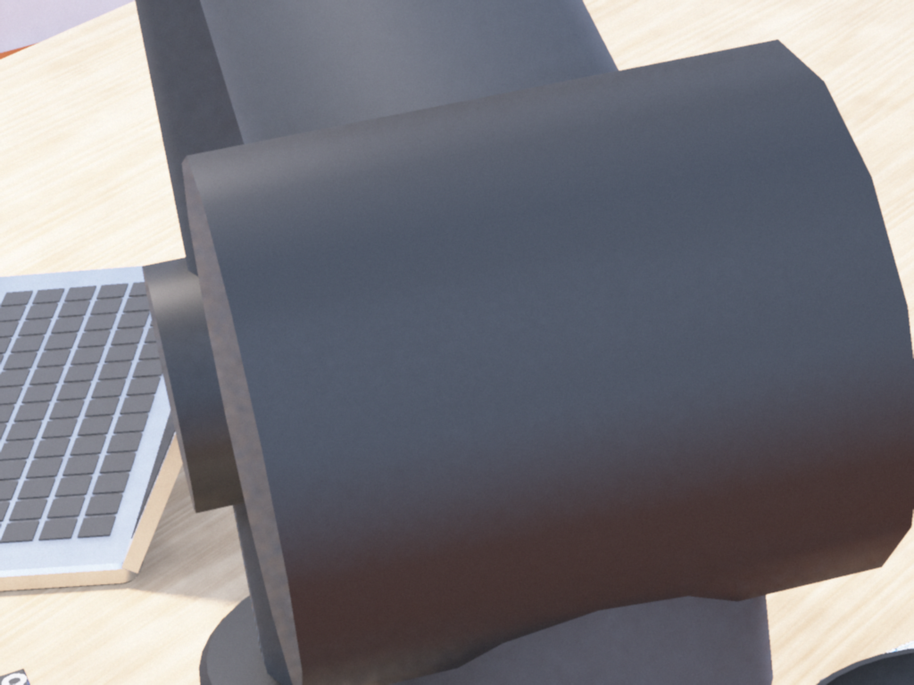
> what is distance of the laptop at <80, 429> to the camera
Approx. 1.151m
> what is distance of point <436, 462> to the camera
Approx. 0.349m
> what is distance of point <96, 269> to the camera
Approx. 1.315m
> what is distance of point <562, 375> to the camera
Approx. 0.350m
> what is distance of point <511, 359> to the camera
Approx. 0.350m
> what is distance of point <355, 366> to the camera
Approx. 0.347m
